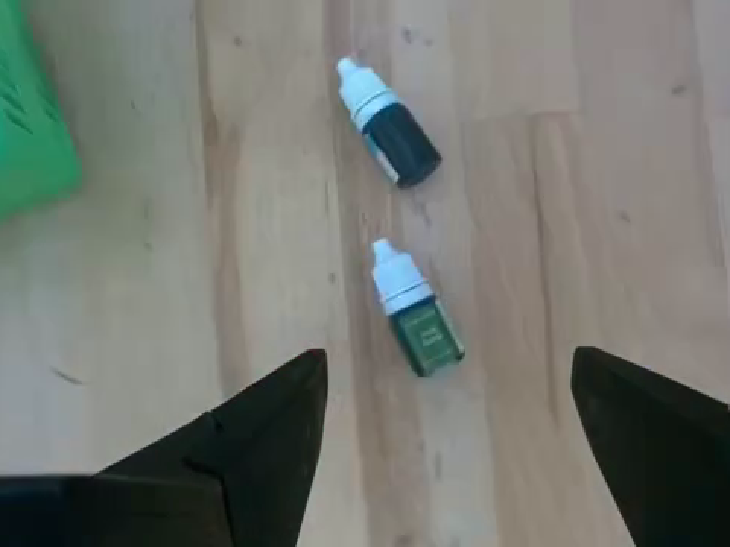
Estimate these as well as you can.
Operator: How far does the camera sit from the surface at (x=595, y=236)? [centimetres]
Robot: 17.6 centimetres.
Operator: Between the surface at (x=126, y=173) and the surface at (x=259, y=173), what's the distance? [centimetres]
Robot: 5.0 centimetres.
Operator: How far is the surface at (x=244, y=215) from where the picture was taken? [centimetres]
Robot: 18.6 centimetres.
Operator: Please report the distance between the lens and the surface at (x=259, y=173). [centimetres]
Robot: 18.7 centimetres.
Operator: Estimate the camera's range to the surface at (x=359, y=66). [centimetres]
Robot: 18.6 centimetres.
